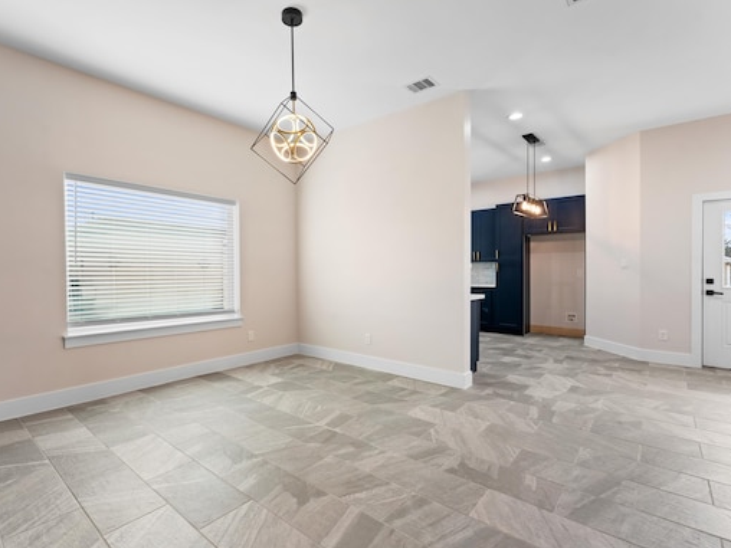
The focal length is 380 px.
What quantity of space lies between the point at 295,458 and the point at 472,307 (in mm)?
2790

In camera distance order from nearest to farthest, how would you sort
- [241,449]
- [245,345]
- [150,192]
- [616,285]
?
[241,449] → [150,192] → [245,345] → [616,285]

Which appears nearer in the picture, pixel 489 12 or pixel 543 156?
pixel 489 12

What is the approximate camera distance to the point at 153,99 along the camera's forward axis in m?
3.86

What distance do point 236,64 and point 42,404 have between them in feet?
11.2

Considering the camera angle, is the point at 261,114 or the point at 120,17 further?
the point at 261,114

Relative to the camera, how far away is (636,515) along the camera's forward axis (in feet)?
6.61

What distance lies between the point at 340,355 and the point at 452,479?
2890 mm

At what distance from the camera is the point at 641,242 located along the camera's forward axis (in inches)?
214

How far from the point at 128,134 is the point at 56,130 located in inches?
24.1

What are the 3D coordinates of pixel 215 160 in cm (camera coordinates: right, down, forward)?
(-182, -136, 444)

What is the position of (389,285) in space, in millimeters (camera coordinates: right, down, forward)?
(266, 137, 4632)

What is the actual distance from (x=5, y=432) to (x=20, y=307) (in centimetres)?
98

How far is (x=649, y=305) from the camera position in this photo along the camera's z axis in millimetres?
5397

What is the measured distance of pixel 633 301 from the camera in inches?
219

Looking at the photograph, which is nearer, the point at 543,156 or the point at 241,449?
the point at 241,449

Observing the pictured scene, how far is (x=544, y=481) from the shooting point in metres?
2.31

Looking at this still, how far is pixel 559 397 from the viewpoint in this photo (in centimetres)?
381

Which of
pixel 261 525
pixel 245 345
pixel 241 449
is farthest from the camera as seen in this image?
pixel 245 345

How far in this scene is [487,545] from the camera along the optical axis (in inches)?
69.1

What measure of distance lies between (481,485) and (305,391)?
6.57 feet

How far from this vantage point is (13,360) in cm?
294

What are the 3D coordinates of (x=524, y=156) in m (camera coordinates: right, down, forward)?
(2.54, -1.91, 6.36)
